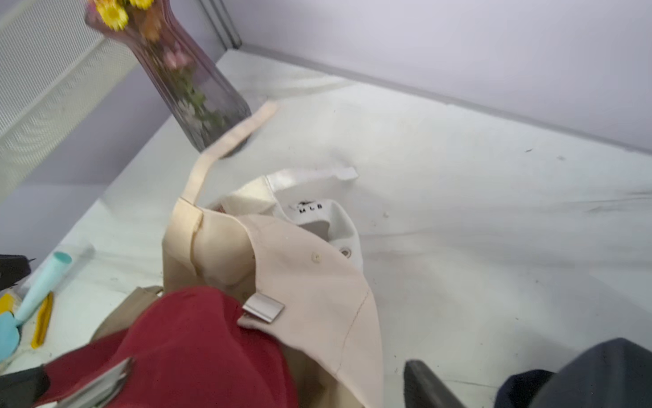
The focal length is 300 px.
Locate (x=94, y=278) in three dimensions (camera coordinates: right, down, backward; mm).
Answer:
(-346, 104, -413)

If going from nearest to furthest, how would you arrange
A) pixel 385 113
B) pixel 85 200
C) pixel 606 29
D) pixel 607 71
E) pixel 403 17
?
pixel 606 29 < pixel 607 71 < pixel 403 17 < pixel 385 113 < pixel 85 200

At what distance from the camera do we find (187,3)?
0.530m

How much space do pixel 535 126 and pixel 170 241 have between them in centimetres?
39.3

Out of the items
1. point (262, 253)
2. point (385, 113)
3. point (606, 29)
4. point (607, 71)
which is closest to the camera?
point (262, 253)

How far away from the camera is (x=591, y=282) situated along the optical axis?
27.1 cm

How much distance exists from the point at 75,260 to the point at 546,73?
2.179 ft

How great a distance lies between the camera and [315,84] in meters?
0.475

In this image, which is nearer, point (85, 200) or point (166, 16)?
point (166, 16)

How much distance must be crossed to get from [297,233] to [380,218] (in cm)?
13.2

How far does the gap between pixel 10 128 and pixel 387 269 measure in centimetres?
42.2

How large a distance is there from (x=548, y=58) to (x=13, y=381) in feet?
1.517

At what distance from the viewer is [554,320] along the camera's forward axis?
0.868 feet

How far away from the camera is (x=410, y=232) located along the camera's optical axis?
12.93 inches

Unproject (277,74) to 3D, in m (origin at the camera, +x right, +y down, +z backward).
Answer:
(-0.087, -0.208, -0.514)

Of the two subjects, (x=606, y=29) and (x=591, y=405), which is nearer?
(x=591, y=405)

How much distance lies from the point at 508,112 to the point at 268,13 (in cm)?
39.2

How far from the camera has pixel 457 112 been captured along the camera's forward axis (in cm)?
38.3

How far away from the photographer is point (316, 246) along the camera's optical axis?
0.785 ft

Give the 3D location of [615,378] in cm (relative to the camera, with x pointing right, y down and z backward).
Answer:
(15.7, 9.0, -17.9)

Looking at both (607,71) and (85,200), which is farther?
(85,200)

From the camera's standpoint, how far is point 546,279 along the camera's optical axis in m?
0.279

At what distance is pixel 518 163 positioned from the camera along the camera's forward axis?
335 millimetres
